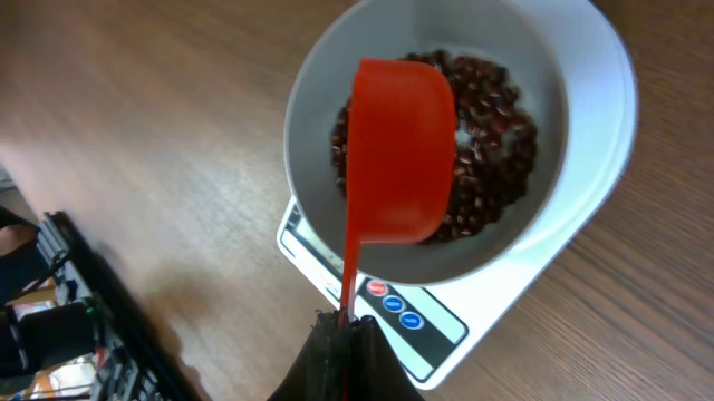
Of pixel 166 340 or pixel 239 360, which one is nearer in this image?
pixel 239 360

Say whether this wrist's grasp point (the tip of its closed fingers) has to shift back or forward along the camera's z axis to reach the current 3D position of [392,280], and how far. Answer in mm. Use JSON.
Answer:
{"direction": "forward", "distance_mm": 55}

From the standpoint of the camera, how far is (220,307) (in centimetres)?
34.6

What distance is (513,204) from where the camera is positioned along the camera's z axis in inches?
6.30

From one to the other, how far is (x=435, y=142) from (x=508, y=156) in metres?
0.078

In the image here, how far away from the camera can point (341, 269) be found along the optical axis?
247 mm

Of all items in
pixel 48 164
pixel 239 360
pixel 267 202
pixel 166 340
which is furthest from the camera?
pixel 48 164

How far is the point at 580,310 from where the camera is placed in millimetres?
188

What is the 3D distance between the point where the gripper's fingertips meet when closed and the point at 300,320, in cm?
21.2

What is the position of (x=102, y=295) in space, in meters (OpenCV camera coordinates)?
(-0.306, 0.117, 0.436)

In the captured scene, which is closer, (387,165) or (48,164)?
(387,165)

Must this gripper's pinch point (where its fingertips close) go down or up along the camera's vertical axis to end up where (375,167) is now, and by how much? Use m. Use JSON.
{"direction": "up", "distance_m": 0.043}

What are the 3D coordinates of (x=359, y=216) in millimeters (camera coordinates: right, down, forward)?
(2, 5, 98)

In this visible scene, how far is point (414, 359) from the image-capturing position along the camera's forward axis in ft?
0.729

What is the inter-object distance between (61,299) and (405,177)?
57.4 cm

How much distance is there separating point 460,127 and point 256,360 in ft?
0.894

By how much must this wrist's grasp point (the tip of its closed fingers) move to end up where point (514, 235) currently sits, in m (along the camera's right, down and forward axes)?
(0.058, -0.022, 0.035)

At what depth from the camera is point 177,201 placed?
37.3 centimetres

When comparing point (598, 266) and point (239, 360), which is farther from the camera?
point (239, 360)

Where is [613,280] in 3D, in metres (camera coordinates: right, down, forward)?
(0.130, 0.040, 0.180)

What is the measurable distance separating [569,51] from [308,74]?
113 millimetres

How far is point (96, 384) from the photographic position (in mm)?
427

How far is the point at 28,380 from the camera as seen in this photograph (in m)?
0.355

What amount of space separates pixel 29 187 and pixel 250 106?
534 mm

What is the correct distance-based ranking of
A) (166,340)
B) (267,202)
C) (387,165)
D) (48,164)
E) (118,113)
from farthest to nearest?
(48,164), (118,113), (166,340), (267,202), (387,165)

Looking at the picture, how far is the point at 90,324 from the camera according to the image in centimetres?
41.1

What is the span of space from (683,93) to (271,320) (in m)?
0.305
